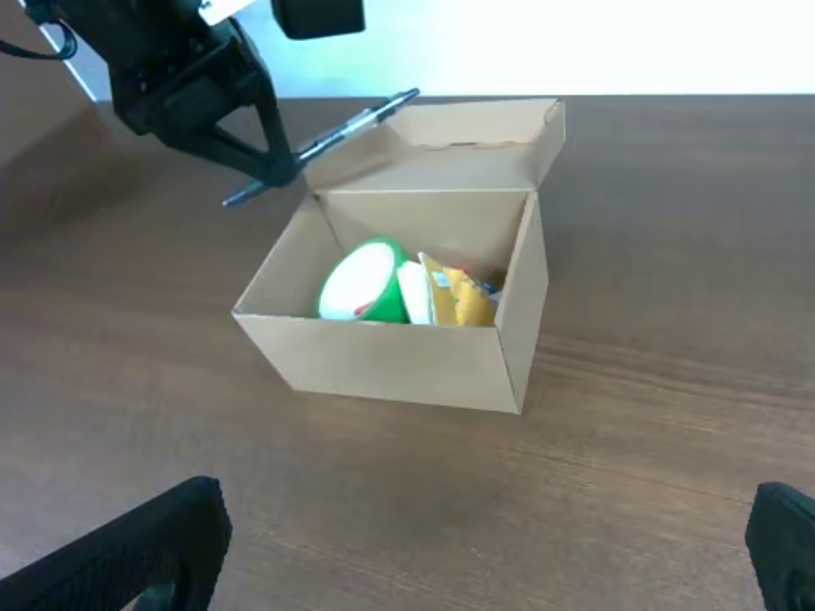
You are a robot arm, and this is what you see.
Along the direction of approach, how far does the green roll lie ahead of the tips?
Answer:
302 millimeters
side-to-side offset of the green roll from fingertips
Answer:
left by 97 millimeters
